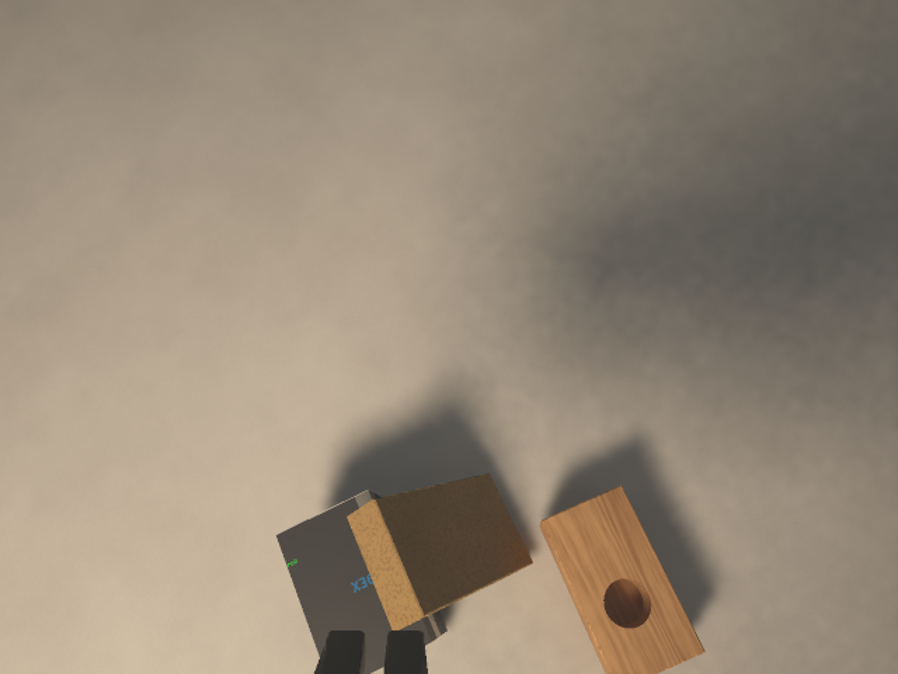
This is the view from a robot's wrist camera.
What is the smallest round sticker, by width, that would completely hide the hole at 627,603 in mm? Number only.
17

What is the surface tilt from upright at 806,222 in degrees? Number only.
90

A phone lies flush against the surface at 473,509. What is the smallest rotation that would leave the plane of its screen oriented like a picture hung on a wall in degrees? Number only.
32

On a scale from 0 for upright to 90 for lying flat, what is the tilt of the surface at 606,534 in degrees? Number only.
90

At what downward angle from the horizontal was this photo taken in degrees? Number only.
70

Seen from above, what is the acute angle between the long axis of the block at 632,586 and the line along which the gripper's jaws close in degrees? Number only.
67

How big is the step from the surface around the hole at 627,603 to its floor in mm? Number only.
19

